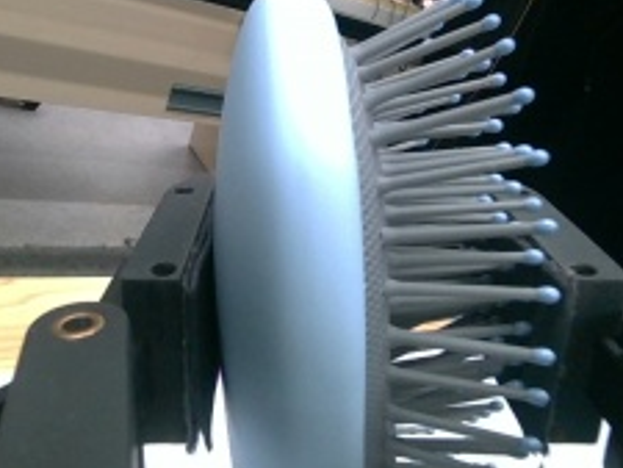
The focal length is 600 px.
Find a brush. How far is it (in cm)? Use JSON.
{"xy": [344, 300], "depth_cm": 7.2}
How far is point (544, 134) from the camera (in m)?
1.444
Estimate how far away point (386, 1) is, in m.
1.464
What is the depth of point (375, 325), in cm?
7.4
